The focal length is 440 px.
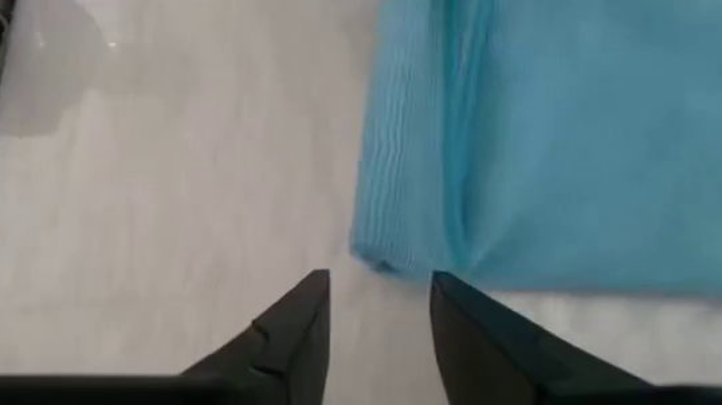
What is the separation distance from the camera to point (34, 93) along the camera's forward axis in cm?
20.4

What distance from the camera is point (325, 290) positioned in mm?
91

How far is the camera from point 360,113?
17.8 cm

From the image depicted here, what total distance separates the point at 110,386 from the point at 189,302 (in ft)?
0.468

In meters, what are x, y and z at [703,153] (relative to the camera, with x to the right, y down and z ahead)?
(0.115, -0.016, 0.150)

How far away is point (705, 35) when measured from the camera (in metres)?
0.161

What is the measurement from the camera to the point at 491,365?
7.2cm

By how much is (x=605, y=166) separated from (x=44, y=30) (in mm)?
264

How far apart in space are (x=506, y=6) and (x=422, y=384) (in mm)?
148

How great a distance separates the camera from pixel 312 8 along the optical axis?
7.74 inches

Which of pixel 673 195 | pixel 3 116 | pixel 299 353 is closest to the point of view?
pixel 299 353

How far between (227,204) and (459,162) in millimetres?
93

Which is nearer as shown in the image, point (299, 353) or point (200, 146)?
point (299, 353)

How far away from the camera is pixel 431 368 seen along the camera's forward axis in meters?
0.146

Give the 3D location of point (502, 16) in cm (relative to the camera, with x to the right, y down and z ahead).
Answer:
(5.6, -7.4, 17.7)

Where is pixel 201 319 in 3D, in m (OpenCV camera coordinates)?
(-0.061, 0.045, 0.163)

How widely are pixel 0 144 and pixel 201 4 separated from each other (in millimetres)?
118

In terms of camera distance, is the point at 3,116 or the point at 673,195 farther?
the point at 3,116

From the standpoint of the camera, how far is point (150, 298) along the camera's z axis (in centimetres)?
16.9

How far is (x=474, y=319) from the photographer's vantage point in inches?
3.10

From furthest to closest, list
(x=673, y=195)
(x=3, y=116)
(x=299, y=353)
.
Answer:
(x=3, y=116), (x=673, y=195), (x=299, y=353)

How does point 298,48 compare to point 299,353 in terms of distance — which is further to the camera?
point 298,48

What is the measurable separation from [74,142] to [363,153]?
0.136 m
